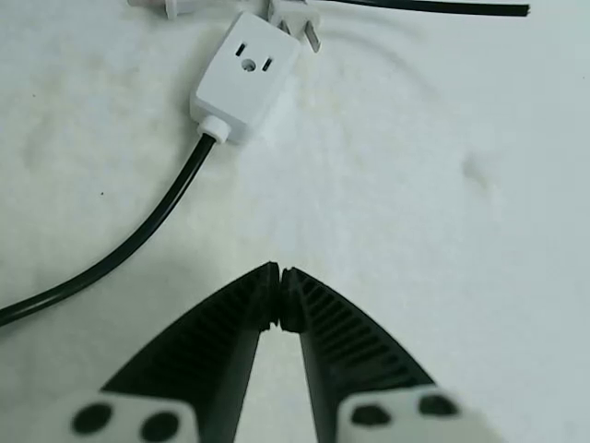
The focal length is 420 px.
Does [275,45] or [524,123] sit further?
[524,123]

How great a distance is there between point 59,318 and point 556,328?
0.686ft

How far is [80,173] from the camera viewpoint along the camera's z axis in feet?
0.506

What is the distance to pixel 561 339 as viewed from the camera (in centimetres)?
19.5

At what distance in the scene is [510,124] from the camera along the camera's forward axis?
0.222 m

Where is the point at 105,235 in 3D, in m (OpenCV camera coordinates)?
(-0.066, 0.006, 0.151)

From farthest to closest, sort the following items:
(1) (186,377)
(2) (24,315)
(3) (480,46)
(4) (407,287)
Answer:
(3) (480,46) → (4) (407,287) → (2) (24,315) → (1) (186,377)

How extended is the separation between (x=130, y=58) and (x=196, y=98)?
0.133 feet

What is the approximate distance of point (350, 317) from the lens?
0.108 meters

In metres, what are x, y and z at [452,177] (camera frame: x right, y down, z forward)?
(0.078, -0.020, 0.202)

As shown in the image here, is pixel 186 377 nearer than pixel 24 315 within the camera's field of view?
Yes

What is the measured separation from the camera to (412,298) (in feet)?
0.587

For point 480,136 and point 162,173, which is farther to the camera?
point 480,136

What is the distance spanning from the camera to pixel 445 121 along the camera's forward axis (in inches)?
8.29

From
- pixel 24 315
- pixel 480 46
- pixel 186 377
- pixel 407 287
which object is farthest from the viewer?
pixel 480 46

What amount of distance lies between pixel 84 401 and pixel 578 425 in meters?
0.207

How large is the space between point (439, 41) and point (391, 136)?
6.9cm

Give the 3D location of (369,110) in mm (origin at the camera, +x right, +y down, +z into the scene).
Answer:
(38, -51, 199)

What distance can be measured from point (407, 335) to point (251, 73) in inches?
4.85

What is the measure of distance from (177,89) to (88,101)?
0.113 feet

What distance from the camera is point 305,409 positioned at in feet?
0.507

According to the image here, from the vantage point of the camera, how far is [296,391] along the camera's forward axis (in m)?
0.155

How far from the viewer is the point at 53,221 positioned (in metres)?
0.148
